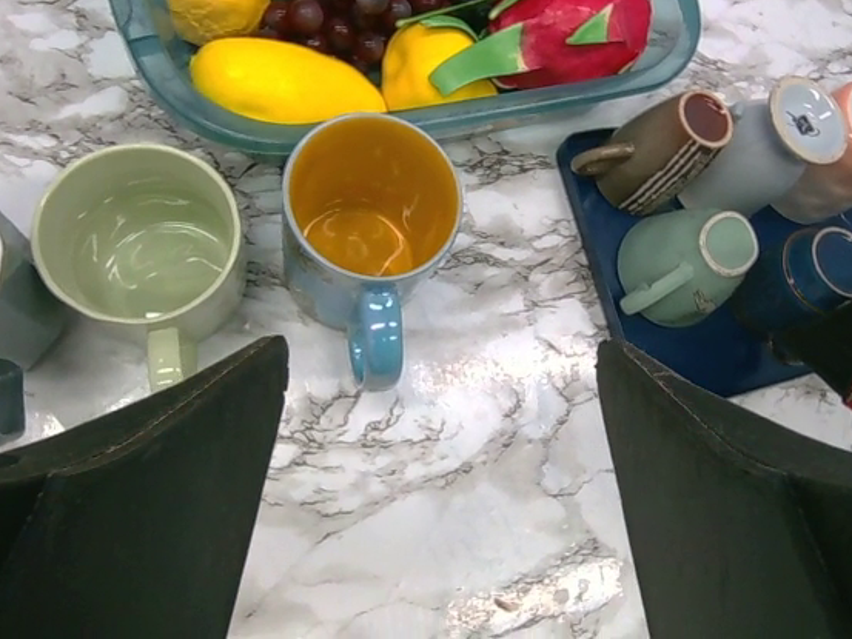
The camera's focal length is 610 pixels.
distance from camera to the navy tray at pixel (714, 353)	0.44 metres.
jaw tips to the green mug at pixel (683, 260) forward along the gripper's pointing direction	0.18 metres.
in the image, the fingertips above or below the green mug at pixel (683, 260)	Below.
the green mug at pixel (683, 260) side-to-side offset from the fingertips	0.15 metres right.
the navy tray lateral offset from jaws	0.19 metres right.
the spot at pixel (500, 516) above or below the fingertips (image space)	Below.
